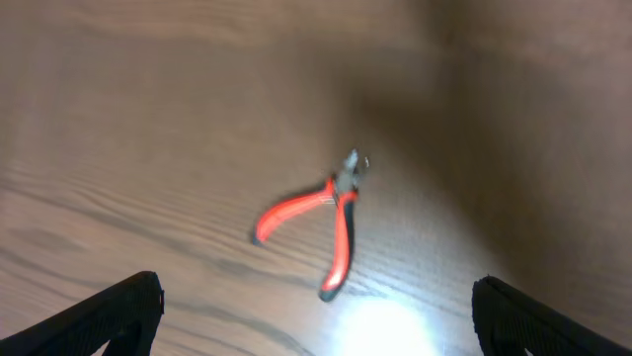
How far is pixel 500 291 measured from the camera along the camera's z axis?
8.2cm

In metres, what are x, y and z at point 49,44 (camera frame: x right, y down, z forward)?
(-0.293, -0.146, 0.346)

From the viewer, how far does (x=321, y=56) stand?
0.260 metres

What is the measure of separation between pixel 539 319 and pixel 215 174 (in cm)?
25.2

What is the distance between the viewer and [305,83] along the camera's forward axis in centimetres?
26.2

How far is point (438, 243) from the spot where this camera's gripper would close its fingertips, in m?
0.156

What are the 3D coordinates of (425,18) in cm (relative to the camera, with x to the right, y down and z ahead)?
(8.0, -12.1, 24.0)

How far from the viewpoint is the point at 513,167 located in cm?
21.6

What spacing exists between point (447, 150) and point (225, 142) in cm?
18.0

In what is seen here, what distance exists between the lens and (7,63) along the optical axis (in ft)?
1.171

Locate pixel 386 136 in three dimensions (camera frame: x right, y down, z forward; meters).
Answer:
(0.051, -0.031, 0.241)

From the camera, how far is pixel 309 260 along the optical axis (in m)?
0.248

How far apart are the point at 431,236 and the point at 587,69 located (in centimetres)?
15.0

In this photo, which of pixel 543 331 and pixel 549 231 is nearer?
pixel 543 331

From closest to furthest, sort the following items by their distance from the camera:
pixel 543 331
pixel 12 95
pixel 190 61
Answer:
1. pixel 543 331
2. pixel 190 61
3. pixel 12 95

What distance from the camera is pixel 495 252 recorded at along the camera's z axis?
8.47 inches

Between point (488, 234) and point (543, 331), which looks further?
point (488, 234)

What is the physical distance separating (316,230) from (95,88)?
27.2cm

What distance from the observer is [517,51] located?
8.71 inches

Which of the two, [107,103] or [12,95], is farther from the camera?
[12,95]

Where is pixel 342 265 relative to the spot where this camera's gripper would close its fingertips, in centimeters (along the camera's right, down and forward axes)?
(1.8, 2.9, 13.8)

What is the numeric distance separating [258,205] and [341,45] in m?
0.145

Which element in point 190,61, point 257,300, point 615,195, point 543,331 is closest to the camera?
point 543,331

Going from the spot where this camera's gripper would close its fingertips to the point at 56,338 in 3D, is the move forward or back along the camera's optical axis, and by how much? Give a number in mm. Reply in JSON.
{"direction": "back", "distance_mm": 36}

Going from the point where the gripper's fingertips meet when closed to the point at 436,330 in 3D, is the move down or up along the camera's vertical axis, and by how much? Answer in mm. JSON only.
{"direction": "down", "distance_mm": 71}

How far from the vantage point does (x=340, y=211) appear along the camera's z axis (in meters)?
0.239

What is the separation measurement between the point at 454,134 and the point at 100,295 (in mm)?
221
